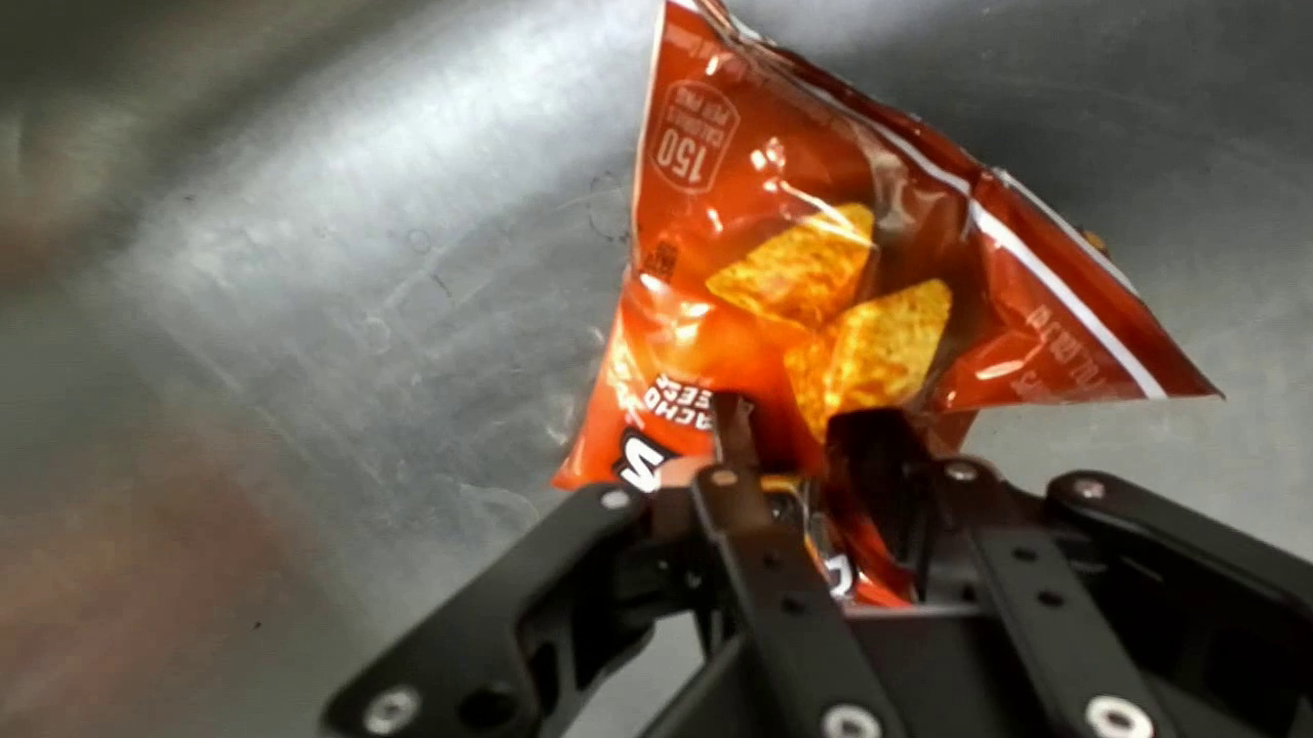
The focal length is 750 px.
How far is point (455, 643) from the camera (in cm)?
8.8
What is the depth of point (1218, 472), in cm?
21.0
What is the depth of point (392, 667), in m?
0.085
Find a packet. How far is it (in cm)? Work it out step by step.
Location: (859, 278)
Edges: (633, 242), (1197, 370)
Span in the image = √((1197 − 633)² + (370 − 242)²) = 578 px
True span ≈ 11.2 cm
Depth = focal length × true span ÷ span in the image = 750 × 11.2 ÷ 578 = 14.5 cm
